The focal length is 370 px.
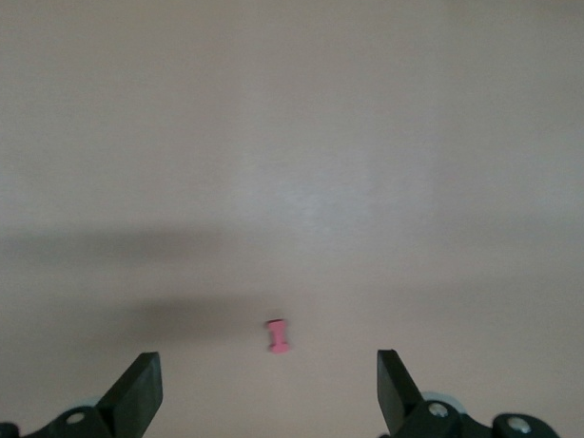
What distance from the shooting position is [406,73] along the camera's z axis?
374 millimetres

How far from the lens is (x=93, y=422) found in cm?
10.1

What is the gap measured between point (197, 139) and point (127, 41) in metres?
0.108

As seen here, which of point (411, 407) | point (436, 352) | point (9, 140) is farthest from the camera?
point (436, 352)

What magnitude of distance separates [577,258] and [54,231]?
537mm

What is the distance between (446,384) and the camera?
385 mm

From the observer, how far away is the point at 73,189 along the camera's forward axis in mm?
333

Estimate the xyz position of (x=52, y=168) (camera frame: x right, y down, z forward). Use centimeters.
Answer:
(-21.5, -4.5, 33.0)

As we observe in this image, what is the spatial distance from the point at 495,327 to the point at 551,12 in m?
0.345

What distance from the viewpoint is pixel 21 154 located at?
0.326m

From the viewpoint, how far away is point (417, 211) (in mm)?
377

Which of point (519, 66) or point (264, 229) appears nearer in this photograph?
point (264, 229)

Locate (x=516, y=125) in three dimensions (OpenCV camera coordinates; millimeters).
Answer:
(241, -100, 391)

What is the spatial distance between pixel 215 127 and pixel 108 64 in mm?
110

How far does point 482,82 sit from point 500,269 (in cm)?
20.0

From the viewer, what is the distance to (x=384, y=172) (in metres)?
0.372

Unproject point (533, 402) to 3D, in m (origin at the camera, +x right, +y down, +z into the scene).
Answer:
(0.265, 0.202, 0.397)

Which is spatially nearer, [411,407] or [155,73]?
[411,407]

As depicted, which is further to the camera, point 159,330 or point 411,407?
point 159,330

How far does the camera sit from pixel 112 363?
338 mm

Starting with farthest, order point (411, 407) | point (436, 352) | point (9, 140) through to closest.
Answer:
point (436, 352)
point (9, 140)
point (411, 407)

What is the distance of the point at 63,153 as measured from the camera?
331 millimetres

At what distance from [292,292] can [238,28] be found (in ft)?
0.851
